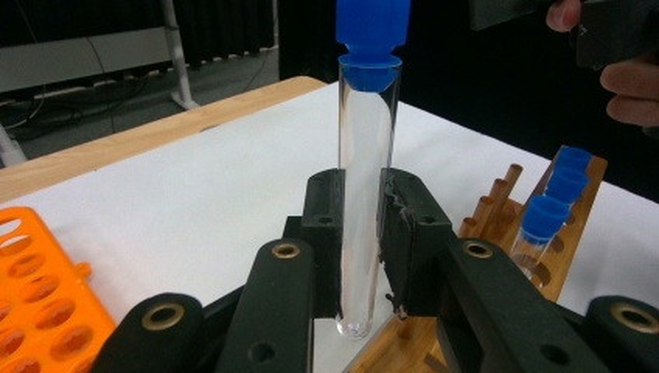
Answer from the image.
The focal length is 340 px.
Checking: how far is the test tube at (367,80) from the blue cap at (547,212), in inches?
Around 5.1 inches
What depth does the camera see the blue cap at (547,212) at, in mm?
Around 150 millimeters
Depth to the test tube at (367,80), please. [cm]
Around 6.4 centimeters
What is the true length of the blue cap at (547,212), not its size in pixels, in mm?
Around 22 millimeters
